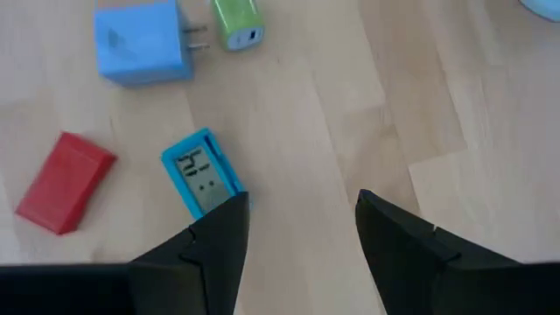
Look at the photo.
Does the gap between the lens and the teal block at pixel [202, 183] exceed 10 inches? Yes or no?
Answer: no
Does the gap between the lens and the red block at pixel [64, 183] exceed 4 inches? Yes or no?
Answer: yes
Does the gap between the lens and point [280, 176] exceed 19 inches? Yes or no?
Answer: no
Does the gap between the lens and point [128, 145] exceed 10 inches? Yes or no?
Answer: no
Does the gap between the lens and point [370, 214] exceed 2 inches? Yes or no?
Answer: yes
Does the gap between the lens and point [416, 208] exceed 6.1 inches? Yes or no?
Answer: yes
Estimate the true distance between point [370, 214] and the red block at pixel [64, 183]. Roughly is fine. Tell me briefly.
Answer: Just about 8 inches.
